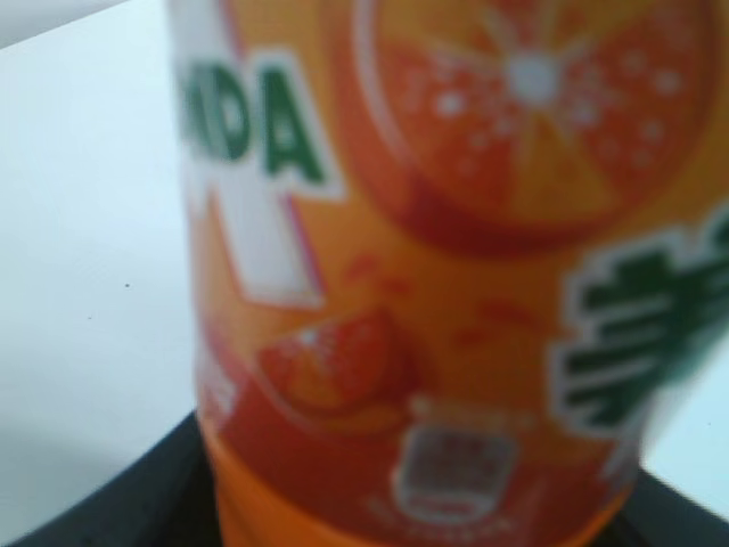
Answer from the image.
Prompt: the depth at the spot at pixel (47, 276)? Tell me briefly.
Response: 24.0 cm, roughly.

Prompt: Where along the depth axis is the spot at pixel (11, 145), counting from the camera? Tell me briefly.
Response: It's roughly 32.3 cm from the lens.

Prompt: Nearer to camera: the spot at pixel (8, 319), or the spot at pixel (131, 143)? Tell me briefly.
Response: I'd say the spot at pixel (8, 319).

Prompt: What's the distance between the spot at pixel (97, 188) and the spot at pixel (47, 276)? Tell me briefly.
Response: About 7.4 cm apart.

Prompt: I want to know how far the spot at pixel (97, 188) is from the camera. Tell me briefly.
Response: Its depth is about 29.9 cm.

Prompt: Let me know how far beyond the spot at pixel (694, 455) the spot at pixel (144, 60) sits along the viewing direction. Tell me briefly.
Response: The gap is 23.9 cm.

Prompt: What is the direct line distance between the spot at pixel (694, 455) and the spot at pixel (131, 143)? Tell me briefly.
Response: That's roughly 32.6 cm.

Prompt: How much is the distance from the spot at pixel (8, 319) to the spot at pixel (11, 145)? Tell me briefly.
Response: The distance is about 15.1 cm.

